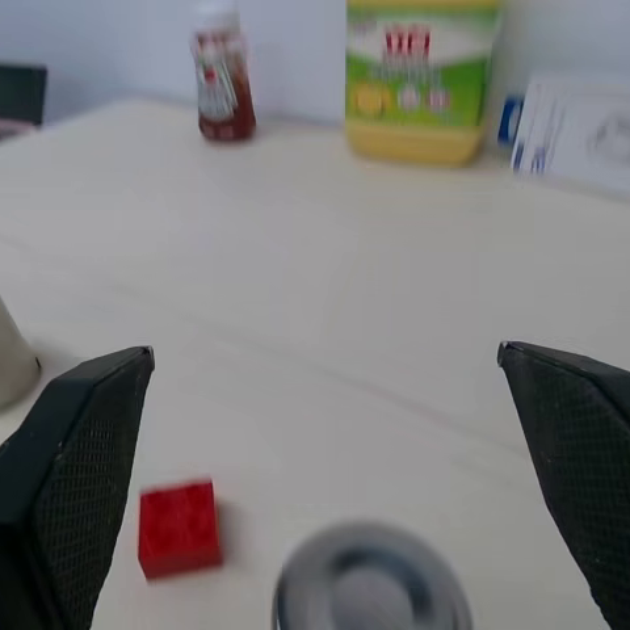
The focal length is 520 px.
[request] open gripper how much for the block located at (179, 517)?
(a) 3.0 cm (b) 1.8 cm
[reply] a
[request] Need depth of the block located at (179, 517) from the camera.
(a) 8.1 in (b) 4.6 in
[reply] a
